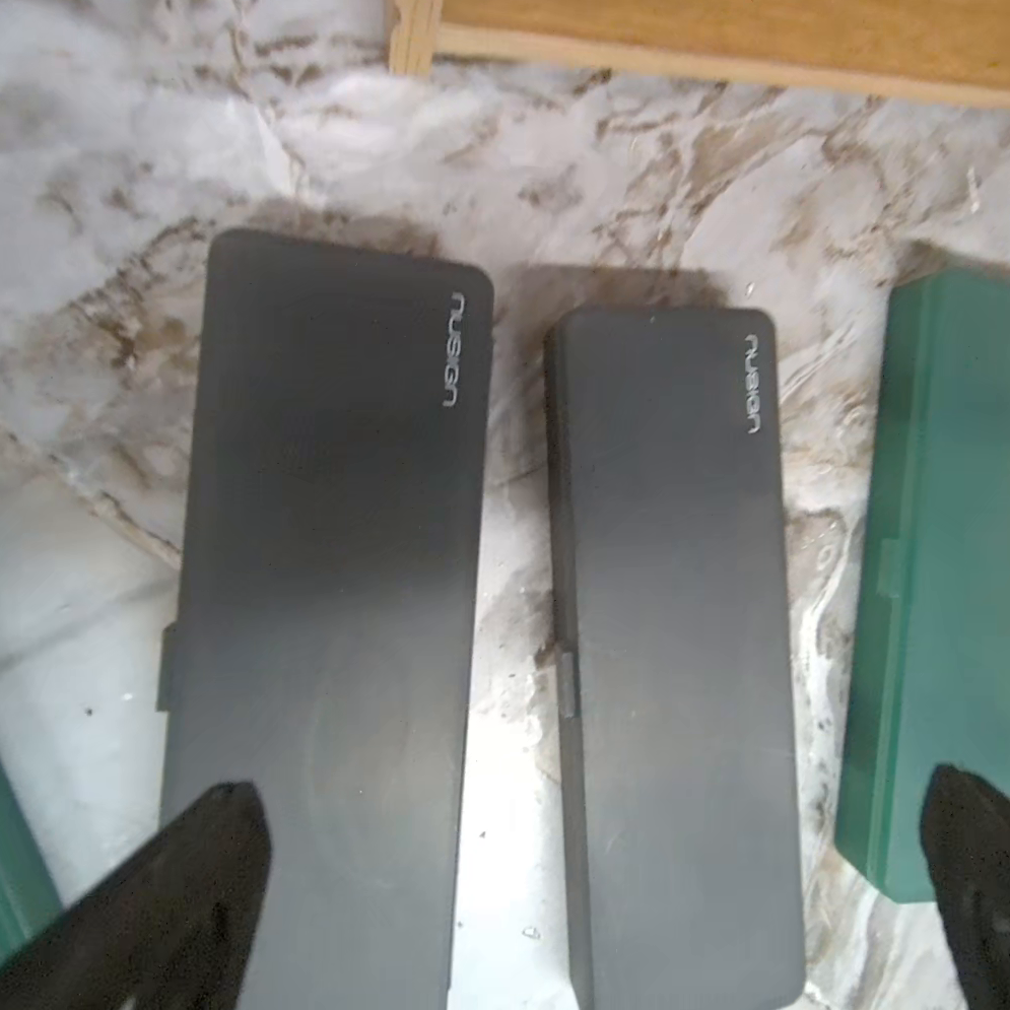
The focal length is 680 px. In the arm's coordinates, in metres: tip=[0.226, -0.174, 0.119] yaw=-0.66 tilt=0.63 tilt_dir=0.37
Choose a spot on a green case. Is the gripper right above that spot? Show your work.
Green case: pixel (955, 657)
Going straight down, the gripper lands at: (477, 654)
Error right in the image: about 0.159 m
Error up in the image: about -0.014 m
Image right, in the arm's axes = (cos(yaw), sin(yaw)) = (cos(-0.66), sin(-0.66)) = (0.790, -0.613)
Image up, in the arm's axes = (-sin(yaw), cos(yaw)) = (0.613, 0.790)
Move = error right * image right + error up * image up = 0.159 * (0.790, -0.613) + (-0.014) * (0.613, 0.790) = (0.117, -0.109) m
New position = tip + move = (0.226, -0.174) + (0.117, -0.109) = (0.343, -0.283) m
Length of the move = sqrt(0.117^2 + (-0.109)^2) = 0.160 m
Lined up (within 0.02 m)? 0.160 >= 0.02, so no
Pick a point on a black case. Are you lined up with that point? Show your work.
Black case: pixel (671, 597)
Going straight down, the gripper lands at: (477, 654)
Error right in the image: about 0.055 m
Error up in the image: about 0.011 m
Image right, in the arm's axes = (cos(yaw), sin(yaw)) = (cos(-0.66), sin(-0.66)) = (0.790, -0.613)
Image up, in the arm's axes = (-sin(yaw), cos(yaw)) = (0.613, 0.790)
Move = error right * image right + error up * image up = 0.055 * (0.790, -0.613) + 0.011 * (0.613, 0.790) = (0.050, -0.025) m
New position = tip + move = (0.226, -0.174) + (0.050, -0.025) = (0.276, -0.199) m
Length of the move = sqrt(0.050^2 + (-0.025)^2) = 0.056 m
Lined up (within 0.02 m)? 0.056 >= 0.02, so no
